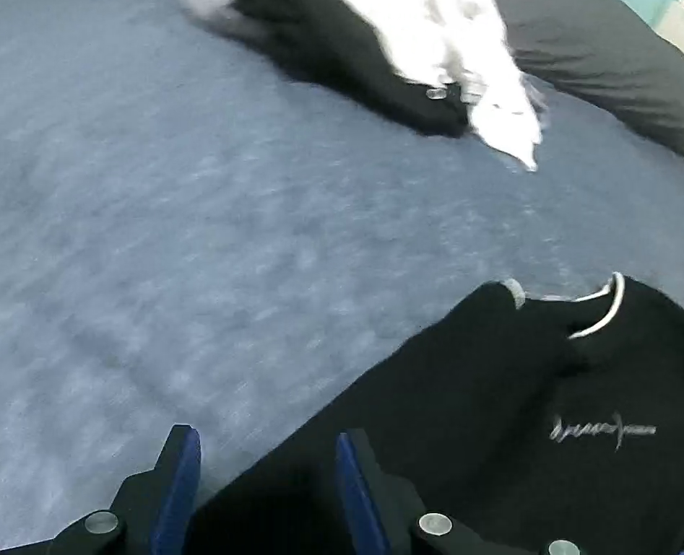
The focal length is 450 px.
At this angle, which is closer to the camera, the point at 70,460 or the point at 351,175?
the point at 70,460

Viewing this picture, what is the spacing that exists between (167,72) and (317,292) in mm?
246

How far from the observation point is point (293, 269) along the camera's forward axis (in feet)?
0.855

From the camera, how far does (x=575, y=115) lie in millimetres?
669

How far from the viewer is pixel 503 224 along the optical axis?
0.382m

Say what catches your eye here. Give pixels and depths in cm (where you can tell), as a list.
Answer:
- blue-grey bed [13, 276]: 19.0 cm
- black sweatshirt [540, 427]

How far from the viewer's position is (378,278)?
0.924 ft

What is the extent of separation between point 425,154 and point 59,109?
1.027 feet

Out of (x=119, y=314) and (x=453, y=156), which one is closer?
(x=119, y=314)

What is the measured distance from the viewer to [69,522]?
138mm

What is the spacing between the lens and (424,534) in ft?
0.226

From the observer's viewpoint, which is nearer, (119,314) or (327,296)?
(119,314)

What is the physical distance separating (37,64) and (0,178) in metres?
0.157

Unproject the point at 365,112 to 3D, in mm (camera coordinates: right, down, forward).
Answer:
(26, -155, 399)

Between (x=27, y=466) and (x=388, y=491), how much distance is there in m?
0.161

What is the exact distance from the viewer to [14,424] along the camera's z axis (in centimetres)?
15.1

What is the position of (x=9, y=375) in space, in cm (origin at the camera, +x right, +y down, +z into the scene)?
(-15.4, 4.4, 16.2)

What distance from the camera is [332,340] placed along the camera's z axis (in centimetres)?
24.2
